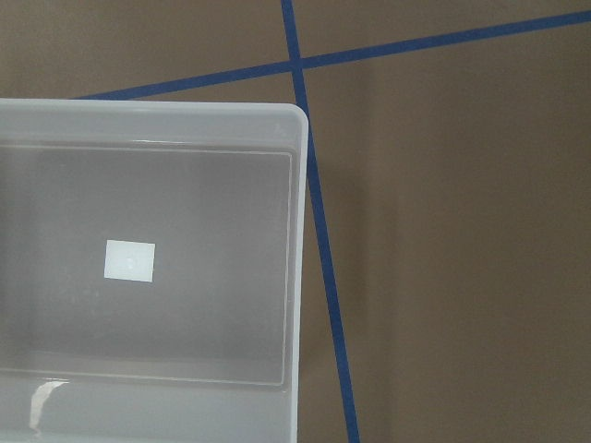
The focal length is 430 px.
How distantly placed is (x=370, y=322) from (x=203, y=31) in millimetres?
306

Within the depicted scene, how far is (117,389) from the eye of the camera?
39.5cm

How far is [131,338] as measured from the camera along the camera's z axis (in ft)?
1.30

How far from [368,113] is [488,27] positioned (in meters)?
0.13

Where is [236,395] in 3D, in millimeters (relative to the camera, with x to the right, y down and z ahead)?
(-54, 156, 390)

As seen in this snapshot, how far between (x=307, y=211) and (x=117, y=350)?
21.6cm

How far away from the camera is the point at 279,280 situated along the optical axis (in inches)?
15.35

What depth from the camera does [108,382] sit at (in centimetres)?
39.6

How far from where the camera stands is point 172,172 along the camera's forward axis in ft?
1.29

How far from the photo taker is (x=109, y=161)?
0.40 metres

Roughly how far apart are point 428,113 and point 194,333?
291mm

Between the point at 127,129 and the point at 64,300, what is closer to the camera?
the point at 127,129

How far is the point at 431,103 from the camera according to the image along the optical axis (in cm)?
38.5

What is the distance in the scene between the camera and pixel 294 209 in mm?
389

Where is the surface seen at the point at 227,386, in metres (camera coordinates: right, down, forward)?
(-0.062, 0.148, 0.391)

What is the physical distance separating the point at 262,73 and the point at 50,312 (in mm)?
296

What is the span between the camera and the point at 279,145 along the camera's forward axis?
15.19 inches

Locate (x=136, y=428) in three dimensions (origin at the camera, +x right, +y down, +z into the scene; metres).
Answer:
(-0.147, 0.188, 0.394)

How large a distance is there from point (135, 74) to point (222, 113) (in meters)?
0.15

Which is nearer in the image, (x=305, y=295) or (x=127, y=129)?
(x=127, y=129)
